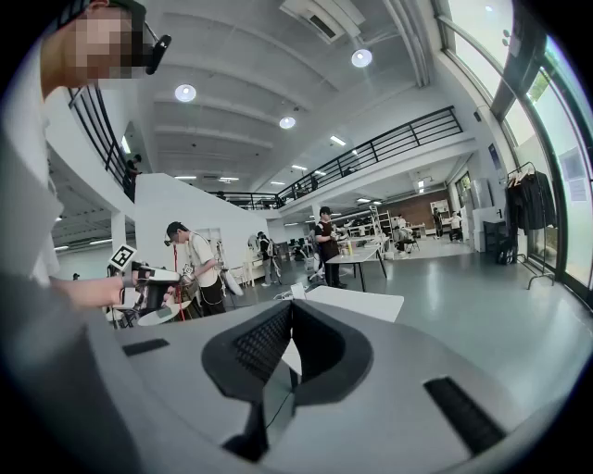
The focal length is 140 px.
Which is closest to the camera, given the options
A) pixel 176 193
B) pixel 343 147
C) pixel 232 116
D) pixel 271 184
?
pixel 176 193

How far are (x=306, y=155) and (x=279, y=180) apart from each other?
2.721 m

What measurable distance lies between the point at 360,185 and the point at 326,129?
10.448ft

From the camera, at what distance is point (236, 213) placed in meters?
4.377

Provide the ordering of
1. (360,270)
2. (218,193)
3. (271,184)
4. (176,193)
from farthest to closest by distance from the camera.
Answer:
(271,184) > (218,193) > (176,193) > (360,270)

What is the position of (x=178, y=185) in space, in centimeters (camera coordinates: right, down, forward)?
(-319.2, -131.3, 303.6)

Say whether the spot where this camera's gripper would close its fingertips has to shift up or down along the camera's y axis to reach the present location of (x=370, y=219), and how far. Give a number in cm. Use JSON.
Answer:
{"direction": "up", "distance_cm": 50.2}

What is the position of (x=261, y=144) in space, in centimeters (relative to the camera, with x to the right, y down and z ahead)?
(-165.2, -432.1, 602.7)

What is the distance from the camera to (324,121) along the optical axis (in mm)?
4850

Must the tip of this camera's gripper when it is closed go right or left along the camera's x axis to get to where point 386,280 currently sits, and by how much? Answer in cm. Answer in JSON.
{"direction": "right", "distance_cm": 195.5}

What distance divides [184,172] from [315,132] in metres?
7.117

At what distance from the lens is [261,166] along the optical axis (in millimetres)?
7728

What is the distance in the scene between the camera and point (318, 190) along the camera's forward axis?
16.785 feet

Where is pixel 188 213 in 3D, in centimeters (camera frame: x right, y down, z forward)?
(-289.4, -55.3, 322.2)

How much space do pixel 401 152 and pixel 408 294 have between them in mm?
3429

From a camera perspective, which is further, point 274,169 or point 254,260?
point 274,169

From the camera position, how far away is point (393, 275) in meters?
2.786

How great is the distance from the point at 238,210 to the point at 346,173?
3963 millimetres

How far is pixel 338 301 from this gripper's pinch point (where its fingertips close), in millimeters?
914

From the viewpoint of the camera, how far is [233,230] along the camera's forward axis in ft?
13.679

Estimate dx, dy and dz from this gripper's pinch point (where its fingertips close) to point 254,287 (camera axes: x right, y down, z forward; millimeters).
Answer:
(-1206, 1518, 3749)

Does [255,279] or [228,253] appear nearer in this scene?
[228,253]

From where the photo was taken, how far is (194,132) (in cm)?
412.7

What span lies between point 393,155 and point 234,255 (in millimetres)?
5324

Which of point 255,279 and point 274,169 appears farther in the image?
point 274,169

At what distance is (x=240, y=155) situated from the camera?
646.7 cm

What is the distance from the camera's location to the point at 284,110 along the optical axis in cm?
445.6
